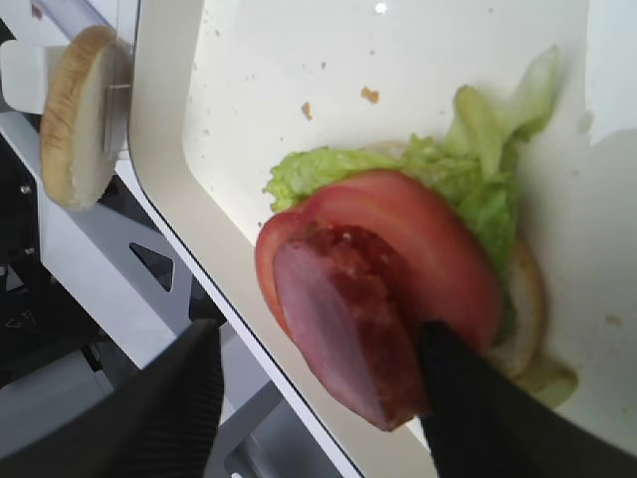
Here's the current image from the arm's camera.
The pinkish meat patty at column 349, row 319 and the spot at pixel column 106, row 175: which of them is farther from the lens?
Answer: the spot at pixel column 106, row 175
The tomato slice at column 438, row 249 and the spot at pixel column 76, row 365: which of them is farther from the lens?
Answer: the spot at pixel column 76, row 365
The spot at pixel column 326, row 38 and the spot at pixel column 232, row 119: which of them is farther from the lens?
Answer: the spot at pixel column 232, row 119
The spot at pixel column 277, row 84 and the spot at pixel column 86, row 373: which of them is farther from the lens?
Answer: the spot at pixel column 86, row 373
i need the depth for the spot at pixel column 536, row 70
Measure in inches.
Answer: ~5 in
